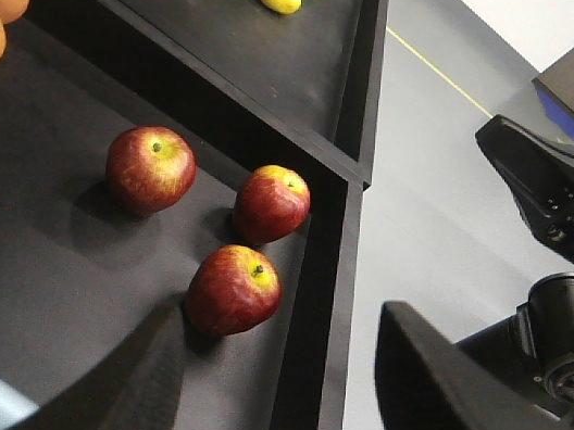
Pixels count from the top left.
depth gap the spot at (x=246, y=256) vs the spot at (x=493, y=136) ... 11.5 cm
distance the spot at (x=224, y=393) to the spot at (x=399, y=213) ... 193.0 cm
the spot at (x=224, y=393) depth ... 47.7 cm
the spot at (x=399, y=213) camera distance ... 232.3 cm
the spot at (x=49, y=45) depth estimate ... 59.8 cm
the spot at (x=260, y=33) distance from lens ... 85.9 cm
